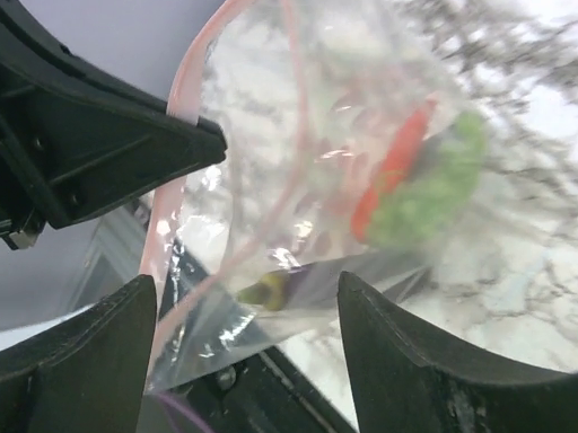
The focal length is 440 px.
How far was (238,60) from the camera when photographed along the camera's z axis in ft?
2.063

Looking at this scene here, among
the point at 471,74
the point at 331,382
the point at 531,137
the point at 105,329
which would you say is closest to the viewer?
the point at 105,329

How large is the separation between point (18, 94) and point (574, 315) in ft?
1.376

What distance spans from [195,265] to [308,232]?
0.612 feet

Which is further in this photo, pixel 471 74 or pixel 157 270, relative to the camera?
pixel 471 74

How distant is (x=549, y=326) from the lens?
1.254ft

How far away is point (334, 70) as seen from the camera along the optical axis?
53.6cm

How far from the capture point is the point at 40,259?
718mm

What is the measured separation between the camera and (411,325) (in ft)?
0.319

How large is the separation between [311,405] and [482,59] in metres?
0.403

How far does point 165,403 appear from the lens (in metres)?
0.613

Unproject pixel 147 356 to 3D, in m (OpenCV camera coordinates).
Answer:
(-0.043, 0.043, 0.133)

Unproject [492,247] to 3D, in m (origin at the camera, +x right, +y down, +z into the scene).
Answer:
(0.186, 0.029, 0.415)

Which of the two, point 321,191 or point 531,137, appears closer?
point 531,137

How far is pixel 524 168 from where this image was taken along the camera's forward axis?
1.345 ft

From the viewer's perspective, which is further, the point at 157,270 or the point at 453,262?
the point at 453,262

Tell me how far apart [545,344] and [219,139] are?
0.337m

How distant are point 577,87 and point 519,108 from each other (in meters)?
0.045

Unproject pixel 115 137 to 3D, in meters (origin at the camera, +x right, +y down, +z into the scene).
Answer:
(-0.077, -0.035, 0.192)

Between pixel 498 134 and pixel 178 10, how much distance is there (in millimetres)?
480

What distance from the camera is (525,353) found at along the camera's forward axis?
15.32 inches

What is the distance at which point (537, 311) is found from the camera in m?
0.388

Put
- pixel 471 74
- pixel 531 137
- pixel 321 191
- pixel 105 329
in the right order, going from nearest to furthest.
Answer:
pixel 105 329
pixel 531 137
pixel 471 74
pixel 321 191
